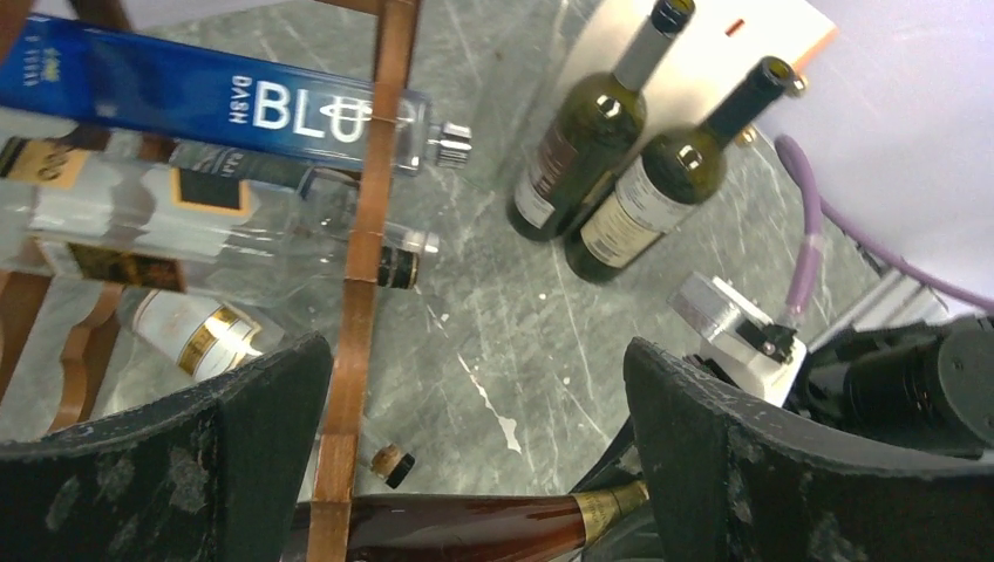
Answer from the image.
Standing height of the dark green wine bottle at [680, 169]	0.290m
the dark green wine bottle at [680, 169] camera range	0.409m
